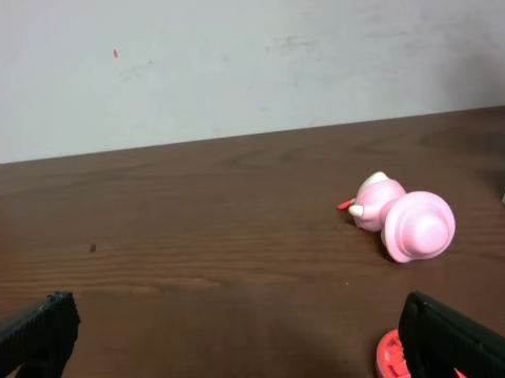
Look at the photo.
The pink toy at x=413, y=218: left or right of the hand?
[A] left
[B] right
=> B
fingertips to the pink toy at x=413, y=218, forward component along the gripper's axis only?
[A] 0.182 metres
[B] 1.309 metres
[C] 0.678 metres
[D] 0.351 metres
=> A
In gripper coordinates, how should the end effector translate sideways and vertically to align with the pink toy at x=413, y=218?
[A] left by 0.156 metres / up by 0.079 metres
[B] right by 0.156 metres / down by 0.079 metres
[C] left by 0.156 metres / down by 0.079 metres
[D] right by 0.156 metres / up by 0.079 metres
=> B
